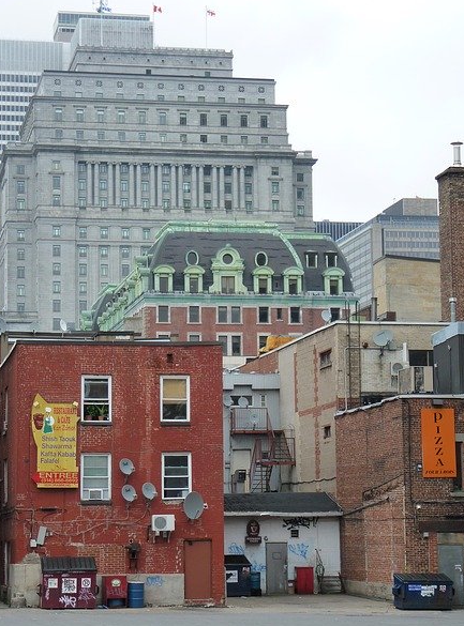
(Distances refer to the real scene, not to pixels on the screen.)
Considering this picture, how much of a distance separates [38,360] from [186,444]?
6340mm

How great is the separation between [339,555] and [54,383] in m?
15.2

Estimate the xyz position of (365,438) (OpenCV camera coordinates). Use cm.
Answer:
(538, 504, 6021)

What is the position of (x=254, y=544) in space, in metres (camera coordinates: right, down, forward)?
(0.93, 9.57, 61.97)

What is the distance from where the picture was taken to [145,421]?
5555cm

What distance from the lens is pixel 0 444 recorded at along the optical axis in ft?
201

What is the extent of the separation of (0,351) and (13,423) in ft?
24.8

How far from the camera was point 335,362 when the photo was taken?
66.5m

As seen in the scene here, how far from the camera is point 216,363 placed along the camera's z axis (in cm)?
5634

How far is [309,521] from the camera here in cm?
6258

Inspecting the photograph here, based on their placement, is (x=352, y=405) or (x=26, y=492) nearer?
(x=26, y=492)

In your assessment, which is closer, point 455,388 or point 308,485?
point 455,388

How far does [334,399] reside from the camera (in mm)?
66333

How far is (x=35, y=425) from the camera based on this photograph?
5459 centimetres

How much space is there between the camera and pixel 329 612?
49.2 m

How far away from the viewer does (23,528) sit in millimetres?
54119

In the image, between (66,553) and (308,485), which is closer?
(66,553)

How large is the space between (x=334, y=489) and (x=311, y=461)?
480 cm

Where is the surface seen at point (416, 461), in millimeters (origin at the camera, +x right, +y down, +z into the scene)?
(6808, 5502, 55374)

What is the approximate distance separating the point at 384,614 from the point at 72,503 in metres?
12.7

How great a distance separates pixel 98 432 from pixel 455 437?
13.2 meters
